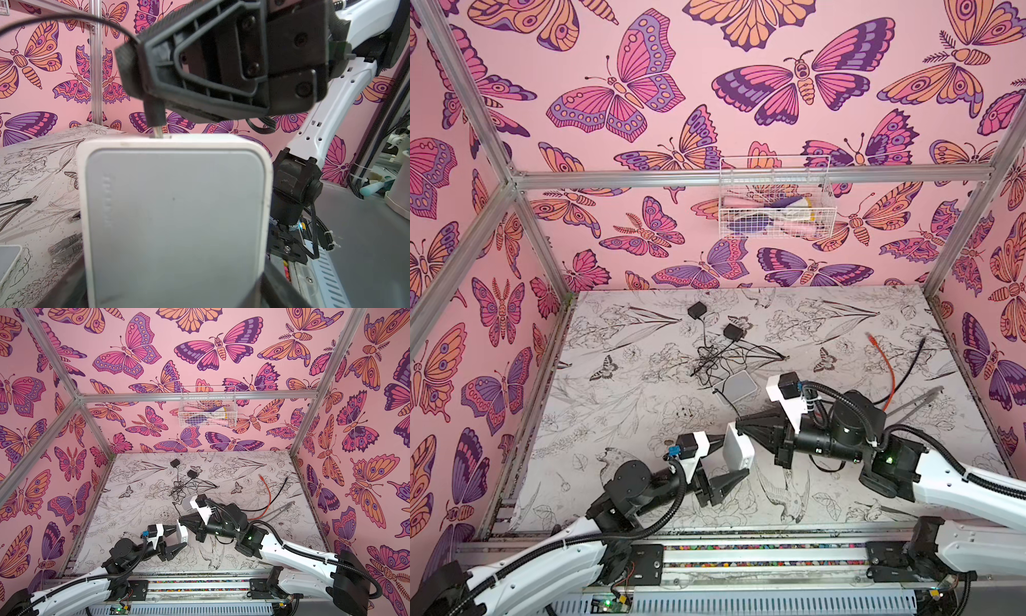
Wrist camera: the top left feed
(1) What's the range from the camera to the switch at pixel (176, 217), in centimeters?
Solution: 6.9 cm
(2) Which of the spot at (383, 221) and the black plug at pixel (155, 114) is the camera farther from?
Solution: the spot at (383, 221)
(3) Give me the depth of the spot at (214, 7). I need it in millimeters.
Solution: 83 mm
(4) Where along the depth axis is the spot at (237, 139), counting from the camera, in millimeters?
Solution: 76 mm
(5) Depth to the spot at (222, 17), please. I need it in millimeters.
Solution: 86 mm
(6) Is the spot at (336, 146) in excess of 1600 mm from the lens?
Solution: no
